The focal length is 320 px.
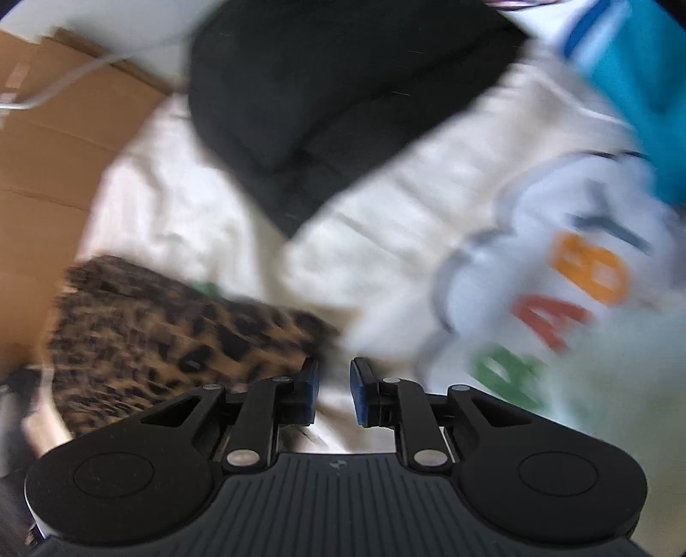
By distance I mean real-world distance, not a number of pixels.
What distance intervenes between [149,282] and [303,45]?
0.697 ft

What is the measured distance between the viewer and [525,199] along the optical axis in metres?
0.136

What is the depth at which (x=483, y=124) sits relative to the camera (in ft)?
0.484

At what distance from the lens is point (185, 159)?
0.247 meters

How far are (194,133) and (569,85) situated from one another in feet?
0.977

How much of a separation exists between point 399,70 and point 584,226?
5.03 inches

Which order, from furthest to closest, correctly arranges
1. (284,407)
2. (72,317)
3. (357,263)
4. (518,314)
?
(72,317)
(357,263)
(518,314)
(284,407)

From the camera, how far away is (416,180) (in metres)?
0.164

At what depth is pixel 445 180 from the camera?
0.519ft

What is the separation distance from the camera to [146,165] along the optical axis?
278 mm

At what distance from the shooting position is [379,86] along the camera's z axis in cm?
14.8

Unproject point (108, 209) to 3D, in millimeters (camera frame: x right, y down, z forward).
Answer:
(-290, -100, 315)

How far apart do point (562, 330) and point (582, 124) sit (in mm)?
119

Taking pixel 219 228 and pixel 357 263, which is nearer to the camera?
pixel 357 263

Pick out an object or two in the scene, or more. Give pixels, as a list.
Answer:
- brown cardboard (51, 142)

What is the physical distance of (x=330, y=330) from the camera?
0.566 ft

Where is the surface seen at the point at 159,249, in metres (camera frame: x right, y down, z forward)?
(-0.161, -0.035, 0.252)

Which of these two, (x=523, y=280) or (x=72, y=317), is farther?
(x=72, y=317)
